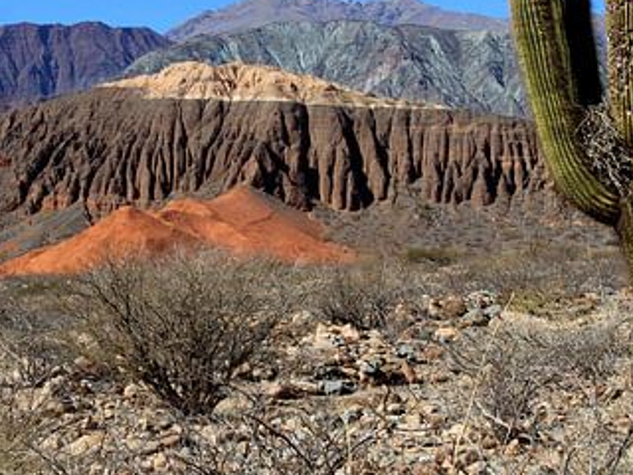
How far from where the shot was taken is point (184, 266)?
540 inches

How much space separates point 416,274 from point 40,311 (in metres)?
9.07

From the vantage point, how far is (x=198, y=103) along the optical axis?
76.7 m

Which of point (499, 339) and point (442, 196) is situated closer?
point (499, 339)

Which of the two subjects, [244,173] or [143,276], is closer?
[143,276]

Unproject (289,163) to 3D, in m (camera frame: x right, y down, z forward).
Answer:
(-1.44, -3.96, 70.66)

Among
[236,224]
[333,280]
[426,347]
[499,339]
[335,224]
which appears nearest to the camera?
[499,339]

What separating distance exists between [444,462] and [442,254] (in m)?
33.7

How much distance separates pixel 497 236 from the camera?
198 feet

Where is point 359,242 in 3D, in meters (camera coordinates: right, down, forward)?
(1.86, 0.20, 60.22)

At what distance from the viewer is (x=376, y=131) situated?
73.4 metres

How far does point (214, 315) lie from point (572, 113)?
17.0 ft

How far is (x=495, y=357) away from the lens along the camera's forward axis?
1063 centimetres

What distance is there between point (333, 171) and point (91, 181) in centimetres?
1365

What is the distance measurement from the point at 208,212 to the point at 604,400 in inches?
1759

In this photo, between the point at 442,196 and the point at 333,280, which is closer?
the point at 333,280

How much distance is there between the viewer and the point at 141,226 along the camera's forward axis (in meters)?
48.1

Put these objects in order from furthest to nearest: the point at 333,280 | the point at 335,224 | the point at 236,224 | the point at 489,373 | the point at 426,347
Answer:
the point at 335,224 > the point at 236,224 > the point at 333,280 > the point at 426,347 > the point at 489,373

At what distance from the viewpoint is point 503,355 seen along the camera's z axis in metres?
9.73

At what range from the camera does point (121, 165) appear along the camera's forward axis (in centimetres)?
7410

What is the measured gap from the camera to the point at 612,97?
24.1 feet

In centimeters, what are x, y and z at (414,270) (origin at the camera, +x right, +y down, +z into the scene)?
(204, 67, 2866)

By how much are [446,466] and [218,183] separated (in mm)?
63979
